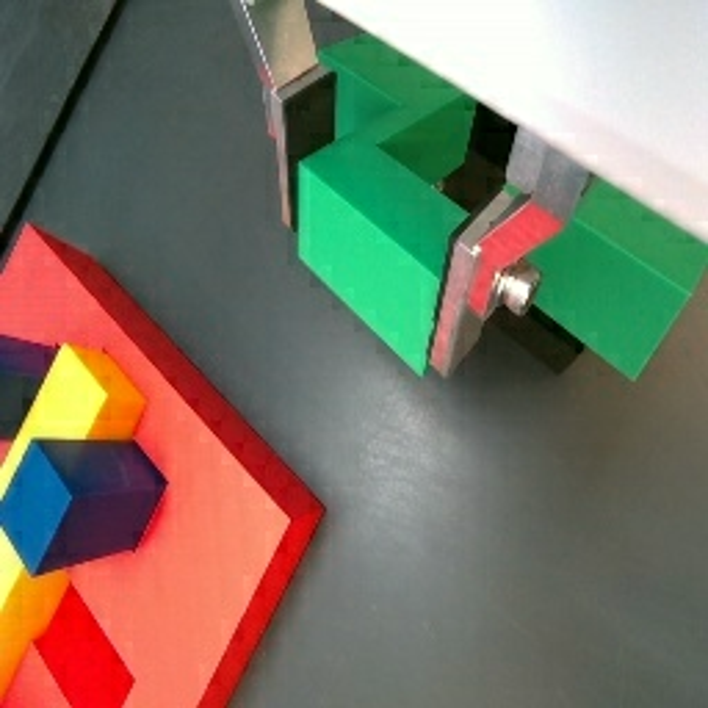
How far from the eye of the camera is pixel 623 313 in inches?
5.97

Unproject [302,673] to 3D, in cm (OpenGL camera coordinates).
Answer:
(-2.4, -13.5, -24.5)

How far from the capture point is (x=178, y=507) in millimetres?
221

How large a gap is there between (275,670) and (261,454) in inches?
3.75

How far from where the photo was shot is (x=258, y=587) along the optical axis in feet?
0.676

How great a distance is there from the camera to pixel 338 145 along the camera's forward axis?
0.535ft

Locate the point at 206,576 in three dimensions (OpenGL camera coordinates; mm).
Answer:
(-69, -81, -212)

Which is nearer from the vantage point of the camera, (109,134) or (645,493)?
(645,493)

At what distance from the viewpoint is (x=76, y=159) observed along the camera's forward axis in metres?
0.348

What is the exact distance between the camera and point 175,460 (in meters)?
0.225

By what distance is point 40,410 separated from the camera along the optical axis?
21.8cm

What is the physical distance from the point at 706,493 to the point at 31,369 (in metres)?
0.334

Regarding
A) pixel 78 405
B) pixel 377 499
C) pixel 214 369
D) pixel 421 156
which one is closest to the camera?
pixel 421 156

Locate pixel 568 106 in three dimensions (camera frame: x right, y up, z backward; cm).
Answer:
(3.4, 2.8, -6.5)

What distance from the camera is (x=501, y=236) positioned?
106 mm

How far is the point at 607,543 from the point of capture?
21.1cm

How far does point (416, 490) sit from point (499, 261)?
15.1 centimetres

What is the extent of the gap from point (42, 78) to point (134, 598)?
0.313 m

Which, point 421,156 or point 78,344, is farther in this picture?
point 78,344

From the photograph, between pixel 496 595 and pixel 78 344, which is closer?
pixel 496 595

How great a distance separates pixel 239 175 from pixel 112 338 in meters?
0.119

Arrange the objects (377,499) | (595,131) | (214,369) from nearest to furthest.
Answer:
(595,131) < (377,499) < (214,369)

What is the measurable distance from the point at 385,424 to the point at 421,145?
117 millimetres
